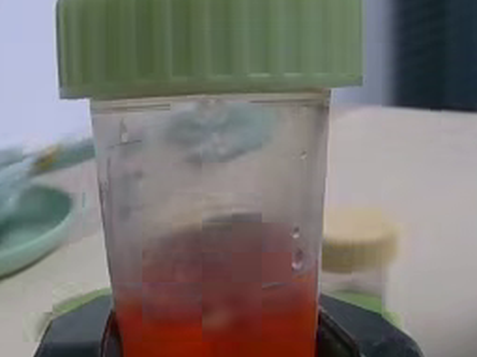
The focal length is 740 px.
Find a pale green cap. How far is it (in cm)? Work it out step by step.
Location: (199, 27)
Opposite edges: (59, 34), (360, 22)
Apparent size = sqrt((360 - 59)**2 + (34 - 22)**2) = 301 px
Real size ~ 3.1 cm
Distance from the camera = focal length * real size / apparent size = 740 * 3.1 / 301 = 7.6 cm
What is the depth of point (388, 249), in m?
0.251
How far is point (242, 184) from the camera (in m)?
0.077
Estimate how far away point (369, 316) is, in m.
0.085
